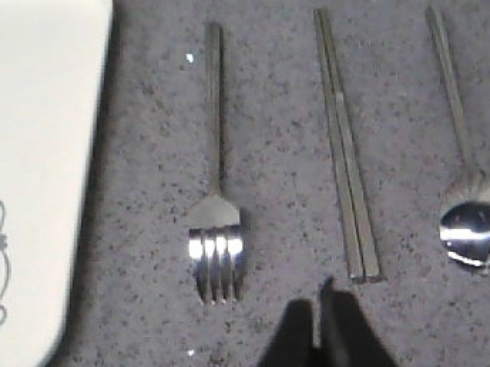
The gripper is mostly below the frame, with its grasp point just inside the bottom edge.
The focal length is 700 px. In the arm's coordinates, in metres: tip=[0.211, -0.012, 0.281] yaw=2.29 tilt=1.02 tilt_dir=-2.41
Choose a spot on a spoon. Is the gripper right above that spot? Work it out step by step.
Spoon: pixel (479, 236)
Where the gripper would land: below the picture
Offset right in the picture ~ 0.070 m
Offset up in the picture ~ 0.125 m
Picture right, in the arm's axes = (cos(yaw), sin(yaw)) = (cos(2.29), sin(2.29)) = (-0.659, 0.752)
Picture up, in the arm's axes = (-sin(yaw), cos(yaw)) = (-0.752, -0.659)
Move = offset right * picture right + offset up * picture up = 0.070 * (-0.659, 0.752) + 0.125 * (-0.752, -0.659) = (-0.140, -0.030) m
New position = tip + move = (0.211, -0.012) + (-0.140, -0.030) = (0.071, -0.042) m
Distance to move = sqrt((-0.140)**2 + (-0.030)**2) = 0.143 m
Lined up (within 0.02 m)? 0.143 >= 0.02, so no
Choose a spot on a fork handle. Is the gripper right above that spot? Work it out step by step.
Fork handle: pixel (214, 30)
Where the gripper would land: below the picture
Offset right in the picture ~ -0.064 m
Offset up in the picture ~ 0.269 m
Picture right, in the arm's axes = (cos(yaw), sin(yaw)) = (cos(2.29), sin(2.29)) = (-0.659, 0.752)
Picture up, in the arm's axes = (-sin(yaw), cos(yaw)) = (-0.752, -0.659)
Move = offset right * picture right + offset up * picture up = -0.064 * (-0.659, 0.752) + 0.269 * (-0.752, -0.659) = (-0.160, -0.225) m
New position = tip + move = (0.211, -0.012) + (-0.160, -0.225) = (0.051, -0.237) m
Distance to move = sqrt((-0.160)**2 + (-0.225)**2) = 0.276 m
Lined up (within 0.02 m)? 0.276 >= 0.02, so no
